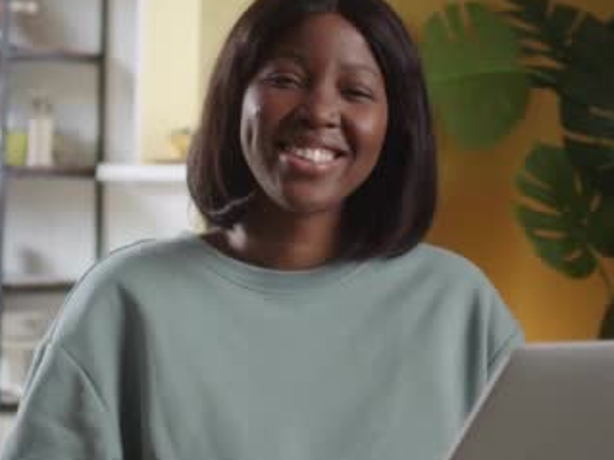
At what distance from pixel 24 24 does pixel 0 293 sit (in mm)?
912

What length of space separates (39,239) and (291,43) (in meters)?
4.57

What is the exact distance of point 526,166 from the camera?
4.14 metres

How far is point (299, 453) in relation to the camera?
1518 mm

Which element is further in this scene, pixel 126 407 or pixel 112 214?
pixel 112 214

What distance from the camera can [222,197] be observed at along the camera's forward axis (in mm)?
1633

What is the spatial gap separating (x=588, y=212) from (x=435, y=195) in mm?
2440

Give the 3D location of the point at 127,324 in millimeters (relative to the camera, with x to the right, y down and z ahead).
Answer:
(-148, 78, 1517)

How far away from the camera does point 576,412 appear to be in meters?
1.01

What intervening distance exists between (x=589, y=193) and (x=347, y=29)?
2626mm

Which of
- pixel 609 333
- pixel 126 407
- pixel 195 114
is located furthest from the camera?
pixel 195 114

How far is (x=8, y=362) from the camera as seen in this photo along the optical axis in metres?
5.75

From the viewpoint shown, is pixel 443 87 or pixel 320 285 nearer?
pixel 320 285

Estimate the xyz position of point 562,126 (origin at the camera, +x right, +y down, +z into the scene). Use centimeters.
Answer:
(58, -24, 413)

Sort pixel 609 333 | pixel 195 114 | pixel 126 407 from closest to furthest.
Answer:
pixel 126 407 → pixel 609 333 → pixel 195 114

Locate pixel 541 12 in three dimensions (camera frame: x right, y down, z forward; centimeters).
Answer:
(53, -49, 411)

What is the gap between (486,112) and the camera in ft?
13.5

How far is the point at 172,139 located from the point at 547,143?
134cm

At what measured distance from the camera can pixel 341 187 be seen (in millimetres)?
1622

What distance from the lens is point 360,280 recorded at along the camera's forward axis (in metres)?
1.62

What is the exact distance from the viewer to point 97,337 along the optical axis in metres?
1.50

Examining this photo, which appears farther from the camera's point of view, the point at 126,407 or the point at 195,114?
the point at 195,114

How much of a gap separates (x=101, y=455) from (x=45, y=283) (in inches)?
174
